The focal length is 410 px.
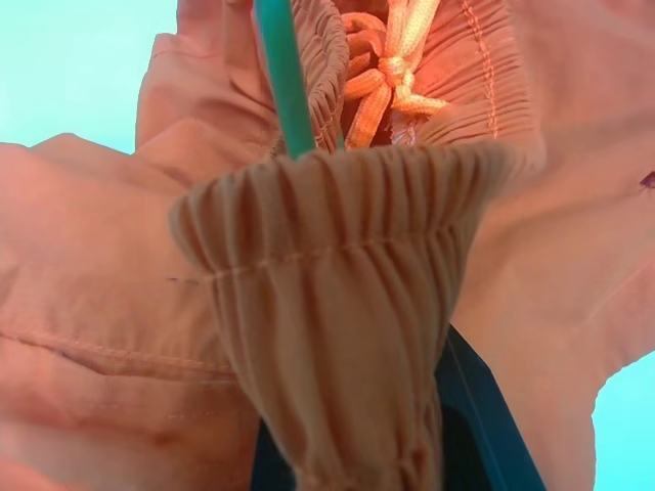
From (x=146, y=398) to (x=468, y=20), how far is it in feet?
0.407

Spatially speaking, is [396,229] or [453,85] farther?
[453,85]

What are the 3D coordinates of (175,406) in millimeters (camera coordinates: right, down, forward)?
(-31, 32, 79)

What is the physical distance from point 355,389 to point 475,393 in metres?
0.019

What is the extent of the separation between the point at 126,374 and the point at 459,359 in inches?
2.49

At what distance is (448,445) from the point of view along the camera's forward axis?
0.199ft

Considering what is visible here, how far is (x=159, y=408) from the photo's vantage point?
78 mm

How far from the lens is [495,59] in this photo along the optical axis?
0.111m

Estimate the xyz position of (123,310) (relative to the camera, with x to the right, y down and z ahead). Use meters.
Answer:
(-0.043, 0.013, 0.082)

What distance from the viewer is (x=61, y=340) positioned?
0.263 feet

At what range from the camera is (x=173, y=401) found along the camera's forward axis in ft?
0.258

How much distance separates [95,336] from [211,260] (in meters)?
0.040

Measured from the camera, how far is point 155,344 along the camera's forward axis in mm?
80

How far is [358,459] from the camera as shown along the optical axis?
0.060 meters

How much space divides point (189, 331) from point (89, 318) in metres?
0.021

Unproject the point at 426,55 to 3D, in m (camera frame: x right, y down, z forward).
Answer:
(0.027, -0.054, 0.114)

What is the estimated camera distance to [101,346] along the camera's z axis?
8.0 cm

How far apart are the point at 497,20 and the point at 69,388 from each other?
0.453ft

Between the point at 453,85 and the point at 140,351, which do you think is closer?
the point at 140,351

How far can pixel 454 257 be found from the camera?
0.204 ft
